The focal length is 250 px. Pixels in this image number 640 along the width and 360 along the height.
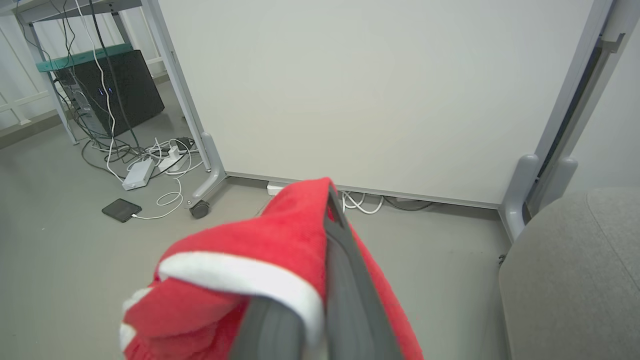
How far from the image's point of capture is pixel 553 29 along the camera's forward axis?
421 millimetres

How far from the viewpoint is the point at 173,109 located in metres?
2.04

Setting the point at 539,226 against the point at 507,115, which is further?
the point at 507,115

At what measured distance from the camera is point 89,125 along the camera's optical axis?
5.136ft

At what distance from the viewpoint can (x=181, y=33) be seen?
0.67 metres

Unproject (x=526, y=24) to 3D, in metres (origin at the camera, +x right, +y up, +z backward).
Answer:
(0.391, 0.288, -0.431)

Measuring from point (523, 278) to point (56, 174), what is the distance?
6.524 feet

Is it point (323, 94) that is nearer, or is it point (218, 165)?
point (323, 94)

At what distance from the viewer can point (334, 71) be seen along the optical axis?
0.60 m

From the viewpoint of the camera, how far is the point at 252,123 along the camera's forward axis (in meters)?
0.77

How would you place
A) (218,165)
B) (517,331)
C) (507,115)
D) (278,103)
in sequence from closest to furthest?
(517,331)
(507,115)
(278,103)
(218,165)

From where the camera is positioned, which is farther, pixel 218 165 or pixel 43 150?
pixel 43 150

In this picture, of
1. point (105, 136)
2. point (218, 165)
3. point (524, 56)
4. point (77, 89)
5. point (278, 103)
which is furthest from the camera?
point (105, 136)

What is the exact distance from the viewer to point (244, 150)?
85.3 cm

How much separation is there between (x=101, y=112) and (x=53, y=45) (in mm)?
514

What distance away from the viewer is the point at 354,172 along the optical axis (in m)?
0.76

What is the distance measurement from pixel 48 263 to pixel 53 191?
22.77 inches

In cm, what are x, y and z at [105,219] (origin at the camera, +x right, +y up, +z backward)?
(-81.7, -16.2, -91.8)

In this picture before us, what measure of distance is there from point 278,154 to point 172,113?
161.4 cm

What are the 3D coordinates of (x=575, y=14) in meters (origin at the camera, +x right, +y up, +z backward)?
(0.461, 0.292, -0.397)

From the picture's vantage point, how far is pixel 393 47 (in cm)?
52.8

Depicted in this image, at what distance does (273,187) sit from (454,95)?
0.64 m

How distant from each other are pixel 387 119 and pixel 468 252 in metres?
0.42
